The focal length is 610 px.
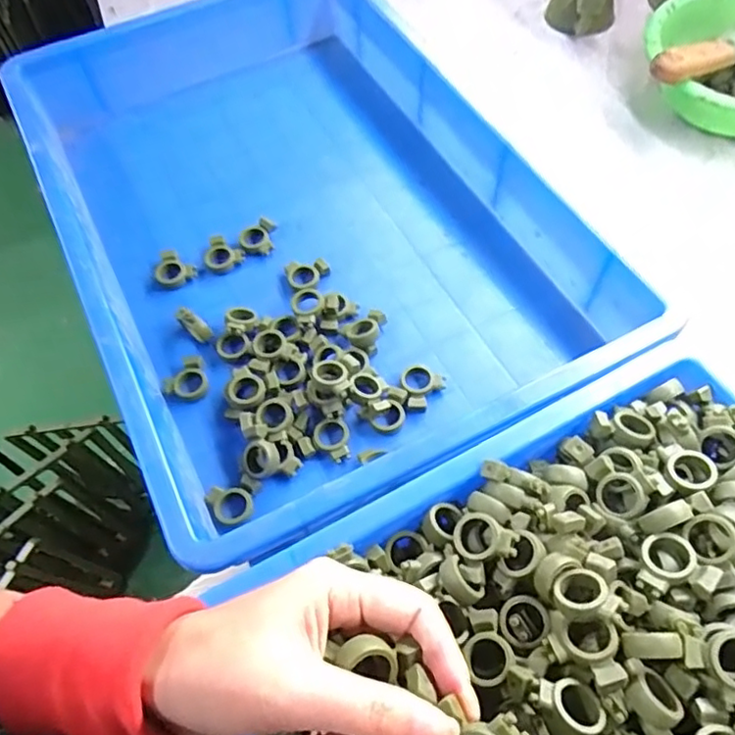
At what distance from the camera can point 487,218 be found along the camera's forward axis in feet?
1.886

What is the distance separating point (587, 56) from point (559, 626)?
2.063 ft

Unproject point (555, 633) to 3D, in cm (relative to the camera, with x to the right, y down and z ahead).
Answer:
(9.5, 13.5, 30.0)

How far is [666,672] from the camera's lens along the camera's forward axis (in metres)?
0.293

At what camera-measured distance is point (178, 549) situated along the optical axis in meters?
0.346

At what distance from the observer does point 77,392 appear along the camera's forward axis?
1.471 m

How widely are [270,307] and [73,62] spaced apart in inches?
13.92

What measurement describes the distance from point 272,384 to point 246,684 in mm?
270

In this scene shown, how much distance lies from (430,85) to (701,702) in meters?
0.533

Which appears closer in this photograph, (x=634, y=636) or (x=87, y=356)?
(x=634, y=636)

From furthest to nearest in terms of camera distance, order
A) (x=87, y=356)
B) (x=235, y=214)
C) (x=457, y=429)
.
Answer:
(x=87, y=356), (x=235, y=214), (x=457, y=429)

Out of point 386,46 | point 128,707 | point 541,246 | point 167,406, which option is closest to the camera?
point 128,707

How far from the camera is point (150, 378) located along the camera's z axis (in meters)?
0.461

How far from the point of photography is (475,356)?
0.490 meters

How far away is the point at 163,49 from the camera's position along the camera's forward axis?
642 millimetres

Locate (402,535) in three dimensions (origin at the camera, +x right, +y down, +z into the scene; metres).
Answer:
(0.021, 0.103, 0.364)

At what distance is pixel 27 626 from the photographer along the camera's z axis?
26.6cm

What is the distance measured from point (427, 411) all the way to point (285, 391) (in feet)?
0.369

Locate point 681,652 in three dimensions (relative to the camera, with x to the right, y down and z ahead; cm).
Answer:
(14.9, 13.5, 28.1)

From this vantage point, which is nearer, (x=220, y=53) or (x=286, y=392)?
(x=286, y=392)

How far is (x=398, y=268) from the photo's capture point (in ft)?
1.801

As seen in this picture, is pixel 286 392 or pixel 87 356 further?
pixel 87 356

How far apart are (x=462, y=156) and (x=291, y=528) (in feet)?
1.330
